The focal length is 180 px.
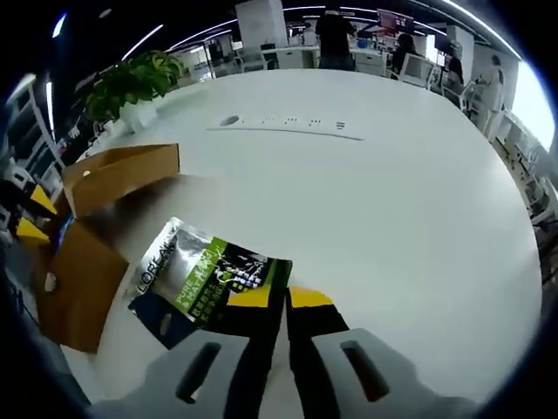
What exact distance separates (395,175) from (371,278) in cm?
13.2

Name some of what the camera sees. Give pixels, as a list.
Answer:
- box [83,243]
- potted plant [135,78]

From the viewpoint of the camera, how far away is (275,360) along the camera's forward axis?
9.3 centimetres

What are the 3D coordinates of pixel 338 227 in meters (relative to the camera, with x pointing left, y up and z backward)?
(-0.052, -0.019, -0.156)

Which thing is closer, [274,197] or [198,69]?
[274,197]

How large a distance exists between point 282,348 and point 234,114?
15.81 inches

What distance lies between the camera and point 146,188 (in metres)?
0.236

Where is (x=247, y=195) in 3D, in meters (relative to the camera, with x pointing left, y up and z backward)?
(0.035, 0.012, -0.195)

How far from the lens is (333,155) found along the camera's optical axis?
0.219 meters

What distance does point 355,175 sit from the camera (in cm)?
19.3

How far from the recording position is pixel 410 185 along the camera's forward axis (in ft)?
0.570

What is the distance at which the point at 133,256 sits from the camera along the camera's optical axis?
0.161 metres

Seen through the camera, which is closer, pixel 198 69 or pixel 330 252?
pixel 330 252

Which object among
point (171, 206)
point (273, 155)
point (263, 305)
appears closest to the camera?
point (263, 305)

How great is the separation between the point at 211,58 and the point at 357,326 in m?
6.364

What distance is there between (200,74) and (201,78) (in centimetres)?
24.7

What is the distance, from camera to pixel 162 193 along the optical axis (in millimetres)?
221

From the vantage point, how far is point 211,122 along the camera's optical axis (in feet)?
1.140
